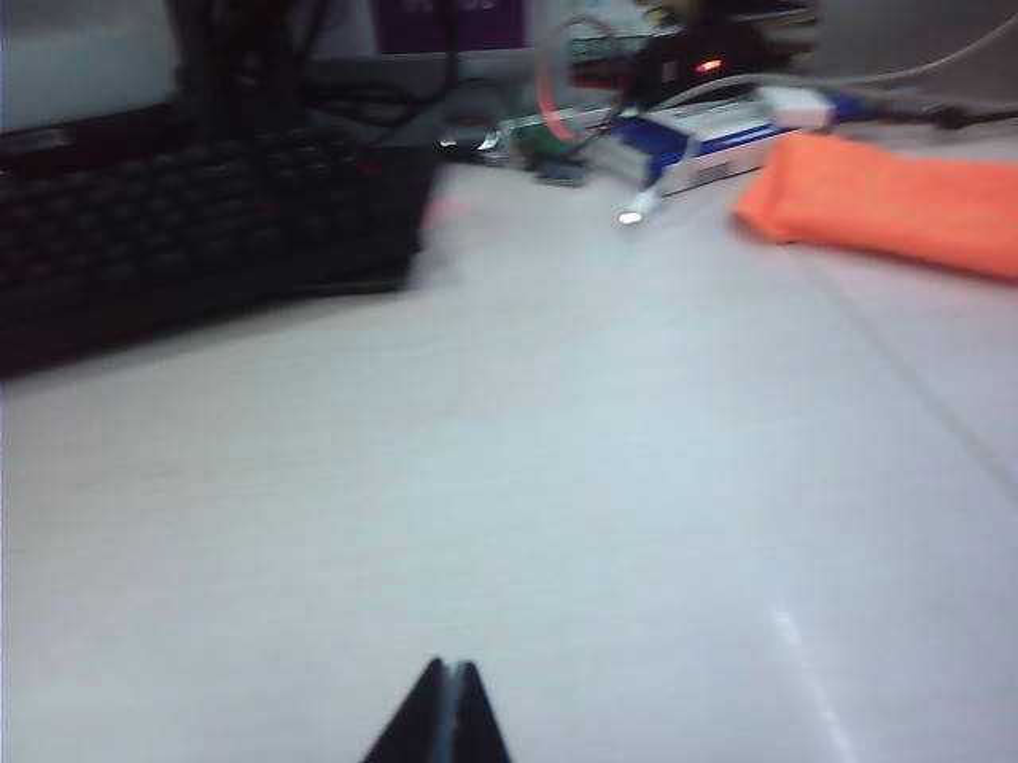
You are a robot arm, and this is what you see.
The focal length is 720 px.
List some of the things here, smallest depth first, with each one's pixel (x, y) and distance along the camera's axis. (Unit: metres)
- black keyboard: [124, 248]; 0.369 m
- orange cloth: [812, 188]; 0.452 m
- black monitor stand: [239, 69]; 0.462 m
- black electronic device: [549, 170]; 0.536 m
- black cable: [345, 100]; 0.542 m
- black cable: [947, 116]; 0.566 m
- black electronic device: [727, 38]; 0.579 m

